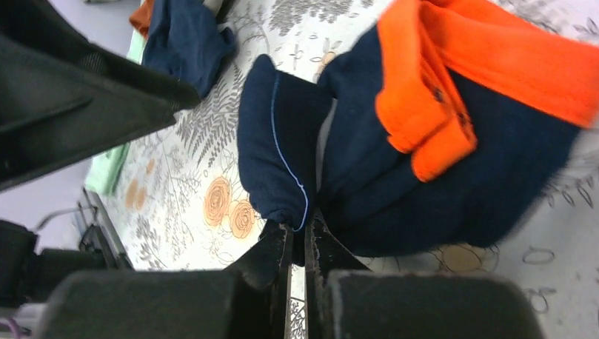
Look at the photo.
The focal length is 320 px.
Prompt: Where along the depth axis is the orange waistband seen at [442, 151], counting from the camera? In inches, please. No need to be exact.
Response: 4 inches.

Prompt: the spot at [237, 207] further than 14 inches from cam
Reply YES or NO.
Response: NO

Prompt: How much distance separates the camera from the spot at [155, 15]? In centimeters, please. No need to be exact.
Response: It's 36 centimeters away.

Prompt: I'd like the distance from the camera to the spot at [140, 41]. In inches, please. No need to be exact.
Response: It's roughly 20 inches from the lens.

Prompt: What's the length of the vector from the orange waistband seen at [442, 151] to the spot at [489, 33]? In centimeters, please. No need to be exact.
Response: It comes to 4 centimeters.

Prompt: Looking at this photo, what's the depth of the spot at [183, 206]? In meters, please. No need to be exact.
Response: Depth: 0.29 meters.

